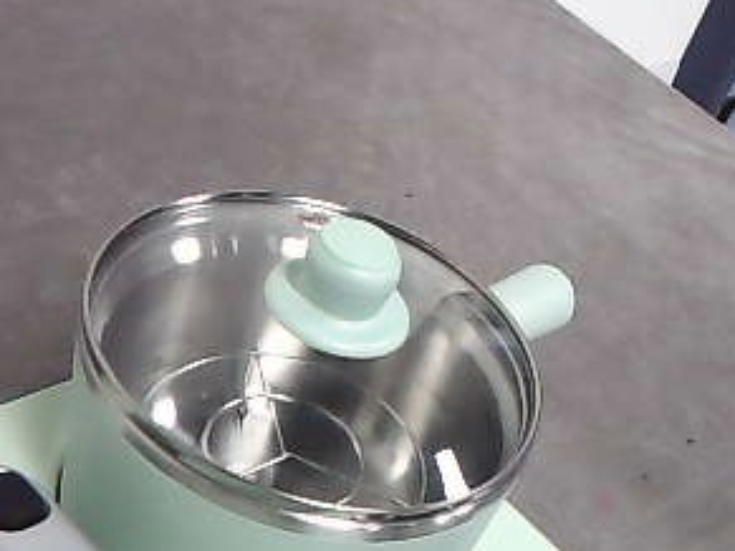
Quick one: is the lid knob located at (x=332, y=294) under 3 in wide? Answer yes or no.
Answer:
Yes
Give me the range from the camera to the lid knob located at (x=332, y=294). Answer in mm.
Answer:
361 mm
